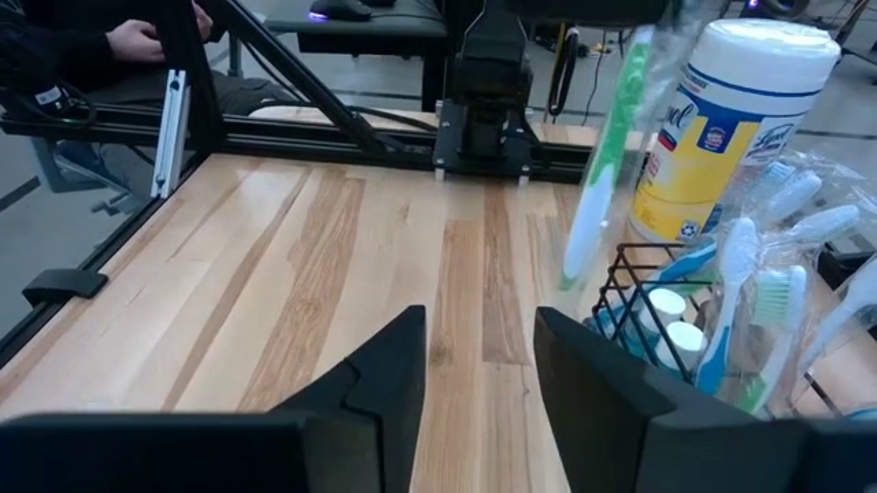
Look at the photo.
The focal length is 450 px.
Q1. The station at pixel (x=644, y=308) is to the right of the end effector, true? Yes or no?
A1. yes

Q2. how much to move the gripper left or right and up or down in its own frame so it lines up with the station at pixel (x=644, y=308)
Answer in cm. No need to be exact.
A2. 13cm to the right, 8cm down

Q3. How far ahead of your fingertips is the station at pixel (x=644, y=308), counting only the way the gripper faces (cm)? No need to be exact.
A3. 16cm

